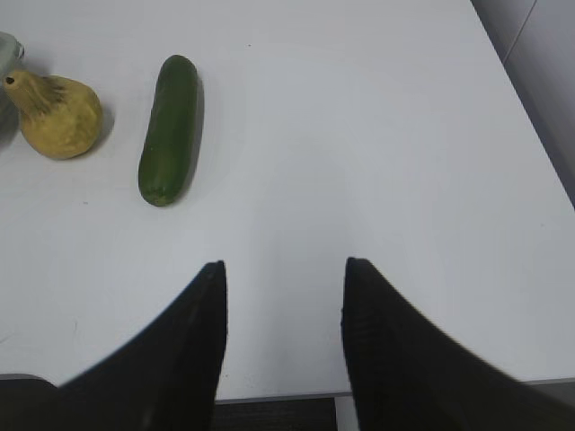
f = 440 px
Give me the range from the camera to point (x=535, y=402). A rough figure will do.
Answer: ~6 cm
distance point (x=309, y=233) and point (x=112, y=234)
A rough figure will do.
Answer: ~17 cm
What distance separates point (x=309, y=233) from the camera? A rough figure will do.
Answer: ~39 cm
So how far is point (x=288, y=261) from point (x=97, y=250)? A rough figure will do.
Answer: ~16 cm
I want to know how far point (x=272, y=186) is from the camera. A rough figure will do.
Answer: ~42 cm
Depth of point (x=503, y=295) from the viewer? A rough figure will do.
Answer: ~36 cm
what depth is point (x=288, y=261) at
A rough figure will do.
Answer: ~37 cm
